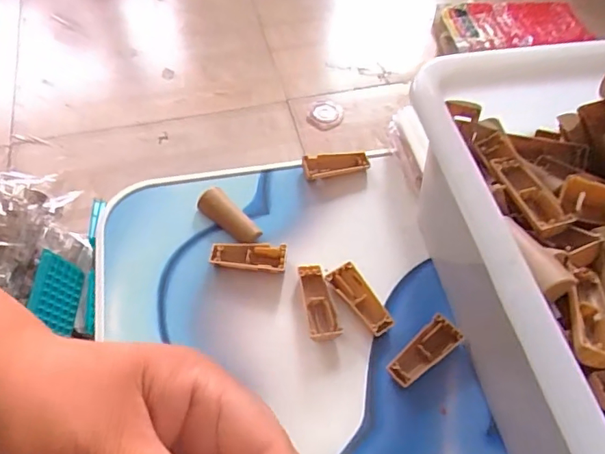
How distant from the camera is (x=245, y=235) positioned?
33.9cm

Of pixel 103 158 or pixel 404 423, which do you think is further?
pixel 103 158

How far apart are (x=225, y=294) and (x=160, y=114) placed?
36.04 inches

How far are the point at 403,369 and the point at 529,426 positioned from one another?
0.242 feet

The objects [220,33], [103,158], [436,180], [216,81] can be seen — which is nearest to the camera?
[436,180]

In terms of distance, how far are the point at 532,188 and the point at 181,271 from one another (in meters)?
0.216

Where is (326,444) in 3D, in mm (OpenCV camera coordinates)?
(13, 119, 278)

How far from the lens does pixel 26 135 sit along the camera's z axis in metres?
1.051

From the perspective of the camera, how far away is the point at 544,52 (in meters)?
0.296

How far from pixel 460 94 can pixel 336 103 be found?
3.020 ft

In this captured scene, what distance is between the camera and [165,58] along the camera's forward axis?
1.367 metres

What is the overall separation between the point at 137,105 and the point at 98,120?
0.321 feet

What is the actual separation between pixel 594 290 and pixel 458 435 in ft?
0.368

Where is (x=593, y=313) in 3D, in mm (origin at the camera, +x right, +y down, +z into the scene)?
(129, 39, 224)

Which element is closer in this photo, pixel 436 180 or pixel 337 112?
pixel 436 180

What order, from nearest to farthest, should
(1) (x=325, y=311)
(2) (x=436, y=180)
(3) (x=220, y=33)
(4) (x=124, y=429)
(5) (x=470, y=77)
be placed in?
(4) (x=124, y=429) < (5) (x=470, y=77) < (1) (x=325, y=311) < (2) (x=436, y=180) < (3) (x=220, y=33)

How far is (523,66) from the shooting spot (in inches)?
11.59

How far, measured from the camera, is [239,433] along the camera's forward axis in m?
0.171

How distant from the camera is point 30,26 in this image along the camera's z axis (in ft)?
4.464

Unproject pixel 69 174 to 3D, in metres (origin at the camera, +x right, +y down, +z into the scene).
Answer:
(-0.493, -0.110, 1.062)

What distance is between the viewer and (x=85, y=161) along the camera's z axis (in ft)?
3.511

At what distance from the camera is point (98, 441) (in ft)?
0.515
